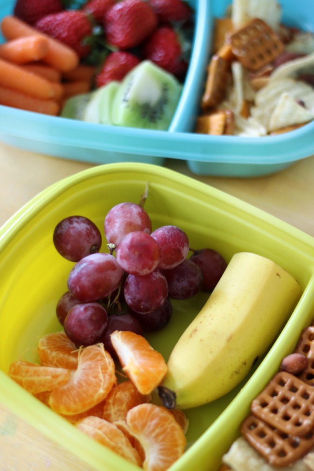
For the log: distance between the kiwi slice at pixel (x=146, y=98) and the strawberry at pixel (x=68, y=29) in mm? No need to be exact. 72
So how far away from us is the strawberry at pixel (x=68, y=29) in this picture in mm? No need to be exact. 413
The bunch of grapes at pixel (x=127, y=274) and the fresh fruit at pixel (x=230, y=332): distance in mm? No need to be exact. 54
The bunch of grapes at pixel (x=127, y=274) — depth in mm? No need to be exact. 308
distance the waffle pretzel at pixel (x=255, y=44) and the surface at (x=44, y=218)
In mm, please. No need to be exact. 171
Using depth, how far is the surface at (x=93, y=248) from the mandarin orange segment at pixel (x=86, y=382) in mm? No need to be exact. 64
